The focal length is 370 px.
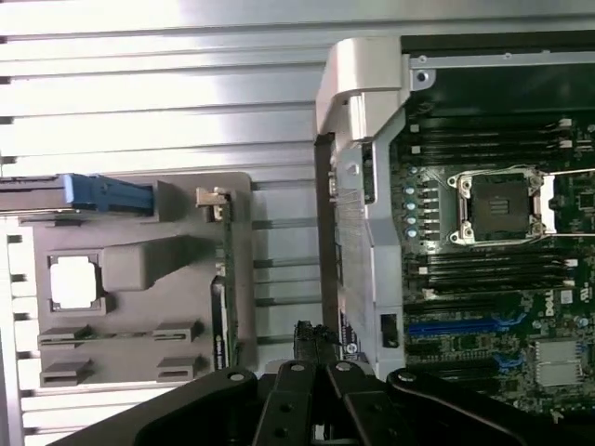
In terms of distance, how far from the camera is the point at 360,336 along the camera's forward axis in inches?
10.02

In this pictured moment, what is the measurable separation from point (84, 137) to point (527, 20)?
46.3 centimetres

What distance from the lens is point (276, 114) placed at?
0.37m

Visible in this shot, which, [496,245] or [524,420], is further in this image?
[496,245]

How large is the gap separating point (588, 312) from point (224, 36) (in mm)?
462

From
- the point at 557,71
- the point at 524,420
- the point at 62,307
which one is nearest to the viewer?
the point at 524,420

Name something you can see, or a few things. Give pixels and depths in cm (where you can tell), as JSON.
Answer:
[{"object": "gpu", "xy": [221, 299], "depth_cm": 29.1}, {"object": "holder", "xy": [140, 242]}]

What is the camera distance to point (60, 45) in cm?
36.2

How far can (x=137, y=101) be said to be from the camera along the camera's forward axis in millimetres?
367

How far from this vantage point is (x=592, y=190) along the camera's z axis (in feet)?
1.19

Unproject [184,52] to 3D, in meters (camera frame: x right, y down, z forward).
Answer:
(-0.113, -0.176, 0.366)

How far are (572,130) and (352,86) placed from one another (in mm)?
287

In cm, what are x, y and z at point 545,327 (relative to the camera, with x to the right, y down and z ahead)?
(25.1, 10.1, 36.6)

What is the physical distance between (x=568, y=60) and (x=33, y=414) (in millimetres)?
545

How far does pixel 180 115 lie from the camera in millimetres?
369

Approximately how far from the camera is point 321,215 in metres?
0.36

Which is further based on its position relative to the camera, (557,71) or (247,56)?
(247,56)

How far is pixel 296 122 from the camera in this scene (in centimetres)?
37.2
